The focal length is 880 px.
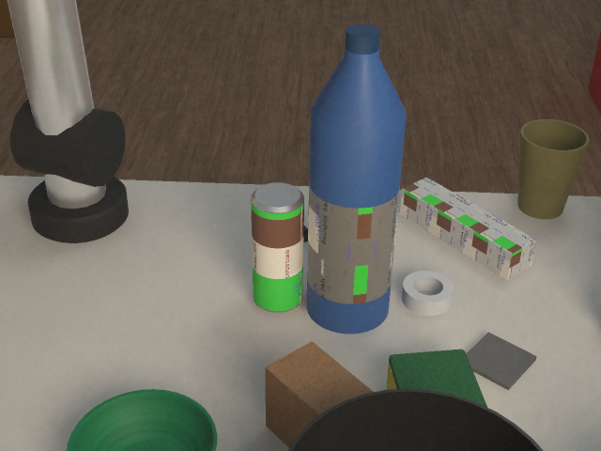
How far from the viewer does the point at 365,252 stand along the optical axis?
2.787 ft

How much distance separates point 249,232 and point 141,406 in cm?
31.7

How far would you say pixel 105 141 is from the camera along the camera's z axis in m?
0.999

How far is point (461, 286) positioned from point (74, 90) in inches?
18.53

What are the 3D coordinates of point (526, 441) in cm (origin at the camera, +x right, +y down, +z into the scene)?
(16.6, 15.8, 64.6)

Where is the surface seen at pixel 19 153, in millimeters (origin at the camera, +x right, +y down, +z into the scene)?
(-315, -80, 994)

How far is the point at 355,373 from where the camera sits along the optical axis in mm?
860

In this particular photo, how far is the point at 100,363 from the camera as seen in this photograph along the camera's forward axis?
0.868m

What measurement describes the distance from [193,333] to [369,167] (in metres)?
0.260

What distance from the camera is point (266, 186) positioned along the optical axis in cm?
88.8

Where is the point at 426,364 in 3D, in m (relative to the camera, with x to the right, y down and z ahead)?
(0.117, 0.128, 0.817)

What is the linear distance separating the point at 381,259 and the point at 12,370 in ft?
1.225

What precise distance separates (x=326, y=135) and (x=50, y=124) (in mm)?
345

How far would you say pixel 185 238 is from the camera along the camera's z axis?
104.3 centimetres

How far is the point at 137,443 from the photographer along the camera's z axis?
0.779 meters

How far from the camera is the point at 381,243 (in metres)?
0.853

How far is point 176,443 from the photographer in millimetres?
778

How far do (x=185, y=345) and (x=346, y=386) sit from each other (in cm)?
21.5
